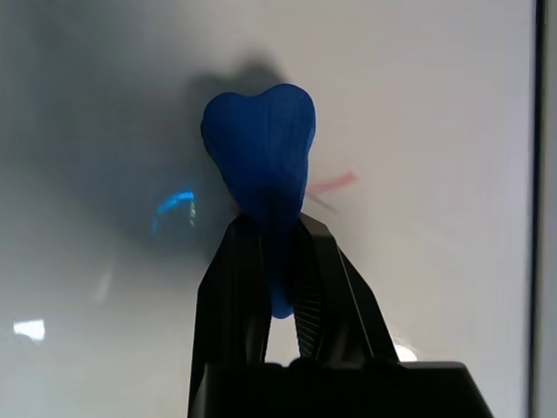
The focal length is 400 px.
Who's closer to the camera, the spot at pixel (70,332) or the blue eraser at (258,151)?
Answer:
The blue eraser at (258,151)
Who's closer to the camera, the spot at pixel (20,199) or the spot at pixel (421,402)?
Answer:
The spot at pixel (421,402)
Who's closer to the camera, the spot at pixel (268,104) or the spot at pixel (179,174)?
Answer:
The spot at pixel (268,104)
